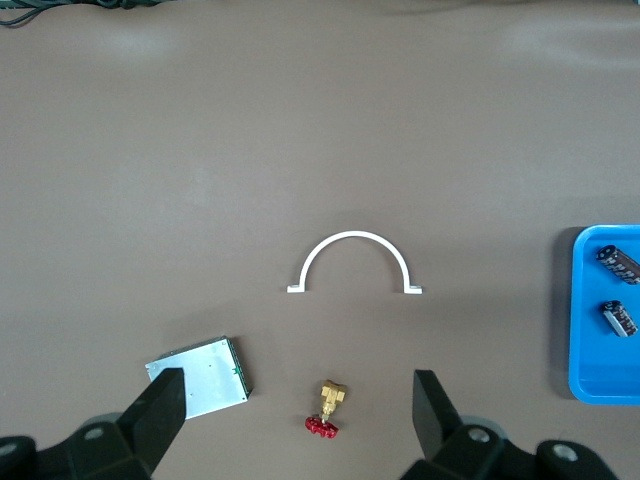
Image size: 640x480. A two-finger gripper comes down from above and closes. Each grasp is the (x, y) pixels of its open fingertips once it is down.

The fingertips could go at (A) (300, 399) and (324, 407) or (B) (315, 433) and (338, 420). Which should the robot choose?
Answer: B

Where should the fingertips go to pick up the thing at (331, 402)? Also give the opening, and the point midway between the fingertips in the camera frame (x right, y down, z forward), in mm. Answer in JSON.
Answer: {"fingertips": [[315, 402], [339, 409]], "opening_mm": 39, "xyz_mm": [7, 251, 599]}

